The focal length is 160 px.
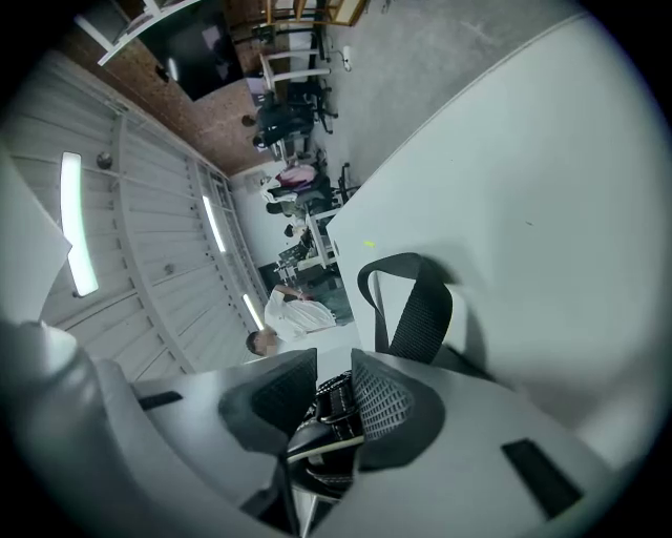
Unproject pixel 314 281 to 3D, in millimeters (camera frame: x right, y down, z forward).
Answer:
(-438, 168, 3427)

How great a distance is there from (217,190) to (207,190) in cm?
46.2

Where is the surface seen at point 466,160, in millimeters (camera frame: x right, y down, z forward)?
(76, -65, 64)

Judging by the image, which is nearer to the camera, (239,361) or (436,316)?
(436,316)

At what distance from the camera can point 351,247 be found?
376 millimetres

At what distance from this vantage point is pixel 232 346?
260.6 centimetres

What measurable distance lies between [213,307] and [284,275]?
2.568m

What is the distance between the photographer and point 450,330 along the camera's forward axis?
0.122 metres

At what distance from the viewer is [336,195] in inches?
83.82

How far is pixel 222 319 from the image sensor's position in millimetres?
2597

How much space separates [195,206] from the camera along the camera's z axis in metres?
2.558

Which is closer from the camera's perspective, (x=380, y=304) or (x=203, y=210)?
(x=380, y=304)

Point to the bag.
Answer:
[329,406]

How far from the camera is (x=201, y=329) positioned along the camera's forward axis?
6.431 feet

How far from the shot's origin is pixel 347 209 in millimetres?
306

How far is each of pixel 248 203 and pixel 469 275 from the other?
16.481 feet

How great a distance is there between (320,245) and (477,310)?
5.225 feet

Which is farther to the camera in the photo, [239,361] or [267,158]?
[267,158]
